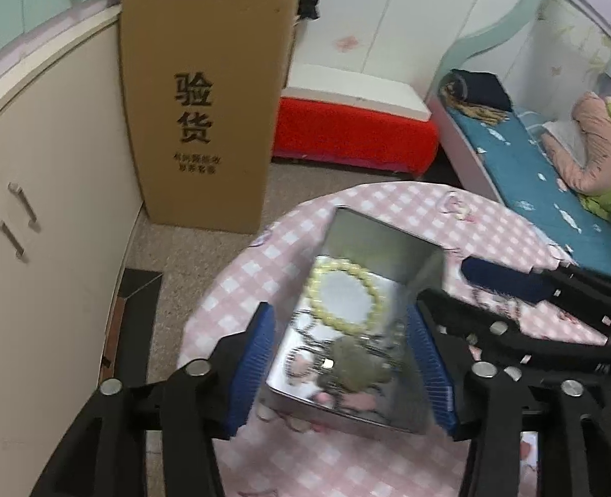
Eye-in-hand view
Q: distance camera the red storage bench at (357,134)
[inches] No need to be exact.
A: It's about 49 inches away.
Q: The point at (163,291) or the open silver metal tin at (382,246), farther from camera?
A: The point at (163,291), it's more distant.
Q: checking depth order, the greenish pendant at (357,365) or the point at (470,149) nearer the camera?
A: Pretty sure it's the greenish pendant at (357,365).
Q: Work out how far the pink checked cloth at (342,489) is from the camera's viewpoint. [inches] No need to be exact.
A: Somewhere near 7 inches.
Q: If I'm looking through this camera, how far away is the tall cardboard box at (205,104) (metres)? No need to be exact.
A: It's roughly 0.74 metres from the lens.
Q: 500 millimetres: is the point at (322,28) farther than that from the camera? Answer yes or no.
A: Yes
